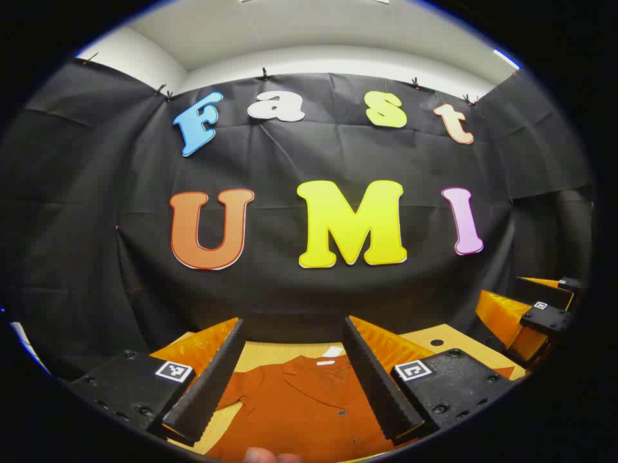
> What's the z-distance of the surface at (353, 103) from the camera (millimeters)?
It's about 705 millimeters away.
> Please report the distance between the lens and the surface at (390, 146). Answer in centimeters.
67.5 centimeters from the camera.
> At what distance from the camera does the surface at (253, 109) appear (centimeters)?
That's 67.9 centimeters.
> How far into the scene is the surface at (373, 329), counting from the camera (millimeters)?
Around 119 millimeters.
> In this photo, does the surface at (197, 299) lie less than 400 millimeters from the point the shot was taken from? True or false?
False
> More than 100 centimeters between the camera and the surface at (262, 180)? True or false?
False
